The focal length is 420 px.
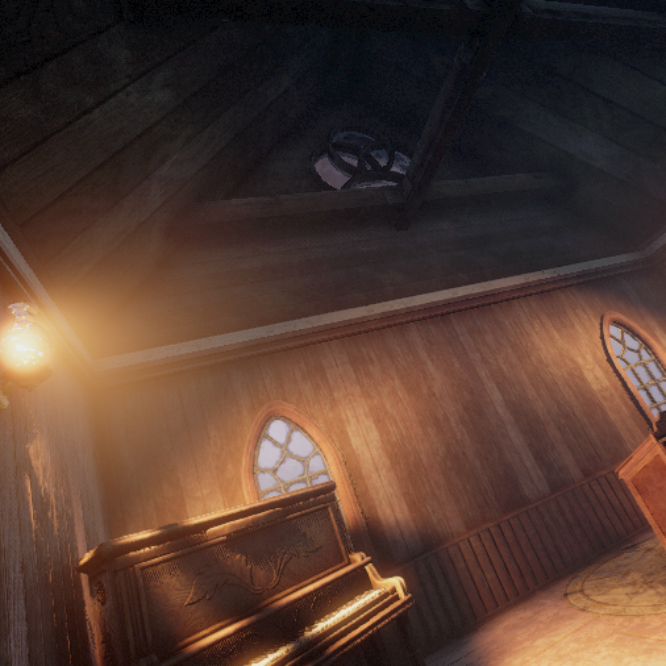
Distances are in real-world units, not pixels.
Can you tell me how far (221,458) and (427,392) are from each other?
111 inches

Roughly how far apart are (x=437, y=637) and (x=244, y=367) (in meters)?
3.75

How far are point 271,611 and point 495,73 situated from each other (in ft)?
27.4

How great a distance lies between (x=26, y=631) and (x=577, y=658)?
357 cm

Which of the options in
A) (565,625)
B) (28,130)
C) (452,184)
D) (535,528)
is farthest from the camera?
(452,184)

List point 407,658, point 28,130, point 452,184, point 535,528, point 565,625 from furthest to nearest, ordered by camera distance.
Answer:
point 452,184, point 535,528, point 407,658, point 565,625, point 28,130

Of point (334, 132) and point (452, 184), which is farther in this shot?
point (334, 132)

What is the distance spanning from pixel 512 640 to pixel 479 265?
17.8ft

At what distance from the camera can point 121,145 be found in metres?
4.17

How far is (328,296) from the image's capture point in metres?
6.27

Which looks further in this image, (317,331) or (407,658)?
(317,331)

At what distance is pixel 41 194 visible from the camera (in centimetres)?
361

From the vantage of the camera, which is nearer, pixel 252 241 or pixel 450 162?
pixel 252 241

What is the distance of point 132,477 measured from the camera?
454 cm

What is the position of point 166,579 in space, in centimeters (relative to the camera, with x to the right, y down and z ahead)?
(-106, 158, 265)

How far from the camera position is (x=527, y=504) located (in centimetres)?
524

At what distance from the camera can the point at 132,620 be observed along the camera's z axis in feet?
7.95

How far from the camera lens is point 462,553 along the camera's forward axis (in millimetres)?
4751

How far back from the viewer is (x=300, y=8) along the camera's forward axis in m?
3.91

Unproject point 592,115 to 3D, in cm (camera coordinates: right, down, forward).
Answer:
(438, -364, 710)

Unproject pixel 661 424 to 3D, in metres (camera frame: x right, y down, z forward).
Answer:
(2.98, 0.83, 3.66)

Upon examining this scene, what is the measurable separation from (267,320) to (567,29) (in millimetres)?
5030

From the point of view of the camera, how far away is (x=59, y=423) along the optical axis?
11.7 feet
